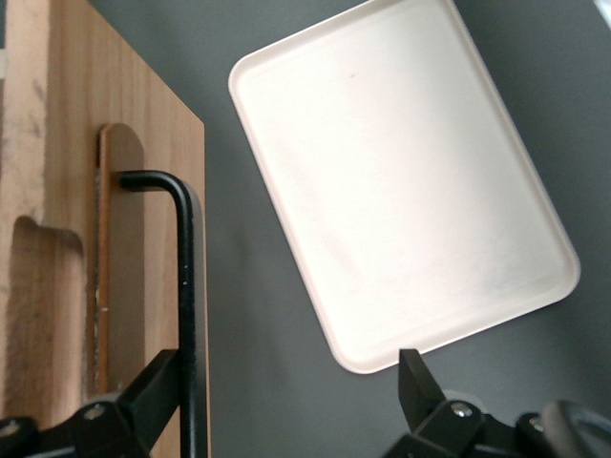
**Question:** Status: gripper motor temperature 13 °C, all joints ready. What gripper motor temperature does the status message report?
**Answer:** 13 °C

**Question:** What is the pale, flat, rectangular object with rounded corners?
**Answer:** A white tray

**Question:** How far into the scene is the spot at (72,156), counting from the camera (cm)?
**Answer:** around 14.8 centimetres

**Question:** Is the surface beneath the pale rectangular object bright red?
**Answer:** No, it is grey.

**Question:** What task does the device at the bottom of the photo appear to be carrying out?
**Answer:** Possibly opening or closing something wooden by its handle

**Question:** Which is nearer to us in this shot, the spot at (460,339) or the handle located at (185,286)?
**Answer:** the handle located at (185,286)

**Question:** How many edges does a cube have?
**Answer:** Twelve

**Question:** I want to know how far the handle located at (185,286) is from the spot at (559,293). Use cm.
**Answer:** around 40.0 centimetres

